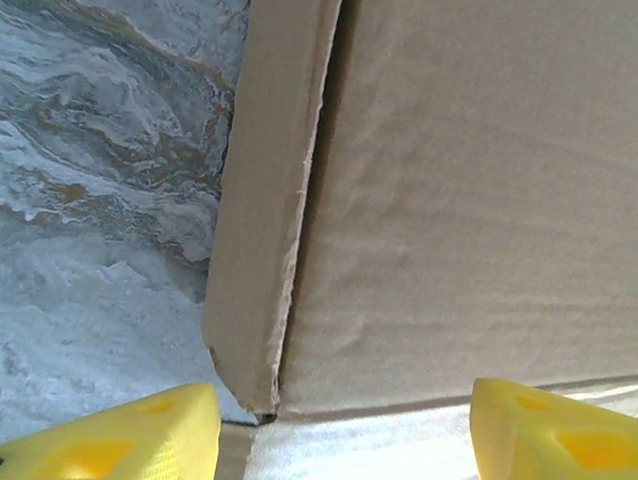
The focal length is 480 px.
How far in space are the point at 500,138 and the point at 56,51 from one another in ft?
0.418

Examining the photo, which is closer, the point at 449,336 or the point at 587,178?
the point at 449,336

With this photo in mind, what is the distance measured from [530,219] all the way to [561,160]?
25 millimetres

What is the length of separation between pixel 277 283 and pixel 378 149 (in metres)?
0.042

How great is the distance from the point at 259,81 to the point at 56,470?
0.332 feet

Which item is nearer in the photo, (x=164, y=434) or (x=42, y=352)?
(x=164, y=434)

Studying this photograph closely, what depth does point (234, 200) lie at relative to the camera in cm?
14.1

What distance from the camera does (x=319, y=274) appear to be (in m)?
0.119

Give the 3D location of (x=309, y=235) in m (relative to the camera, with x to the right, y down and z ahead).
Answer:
(-0.002, -0.001, 0.115)

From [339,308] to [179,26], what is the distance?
9.1cm

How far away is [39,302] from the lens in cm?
14.0

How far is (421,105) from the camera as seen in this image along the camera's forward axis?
0.413ft

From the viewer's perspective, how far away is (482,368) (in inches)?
6.29

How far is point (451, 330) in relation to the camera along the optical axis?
0.488ft

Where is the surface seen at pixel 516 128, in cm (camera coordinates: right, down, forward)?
(6.3, -3.5, 14.8)

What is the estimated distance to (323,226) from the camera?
11.7cm

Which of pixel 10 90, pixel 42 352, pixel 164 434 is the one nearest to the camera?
pixel 164 434

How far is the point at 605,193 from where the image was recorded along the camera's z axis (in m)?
0.180

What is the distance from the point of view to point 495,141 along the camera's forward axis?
14.4 cm

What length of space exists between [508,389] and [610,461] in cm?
1.8

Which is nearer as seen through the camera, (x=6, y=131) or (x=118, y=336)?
(x=6, y=131)

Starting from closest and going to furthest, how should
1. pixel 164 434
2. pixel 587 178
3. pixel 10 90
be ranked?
1. pixel 164 434
2. pixel 10 90
3. pixel 587 178

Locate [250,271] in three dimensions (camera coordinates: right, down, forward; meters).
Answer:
(-0.018, 0.008, 0.126)
